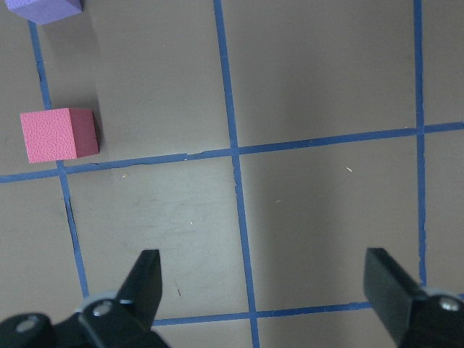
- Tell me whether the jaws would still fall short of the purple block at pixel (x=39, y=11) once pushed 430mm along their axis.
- no
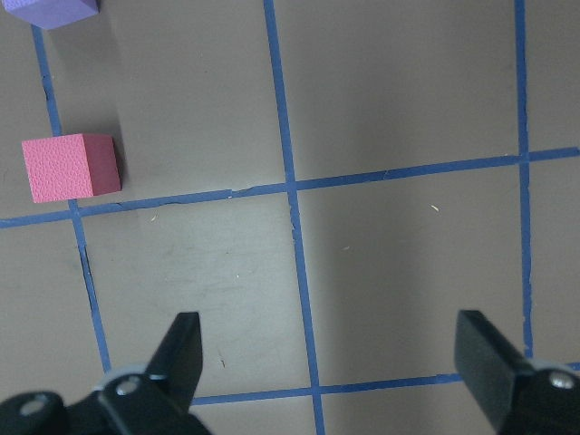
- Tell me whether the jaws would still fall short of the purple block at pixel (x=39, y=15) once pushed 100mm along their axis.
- yes
